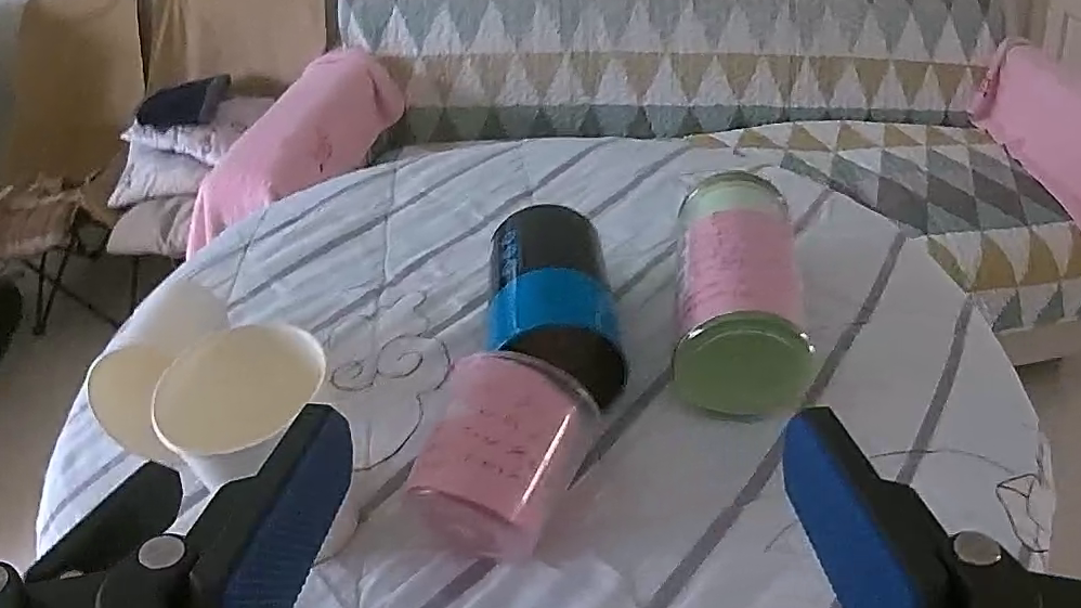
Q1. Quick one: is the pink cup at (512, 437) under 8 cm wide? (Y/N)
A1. Y.

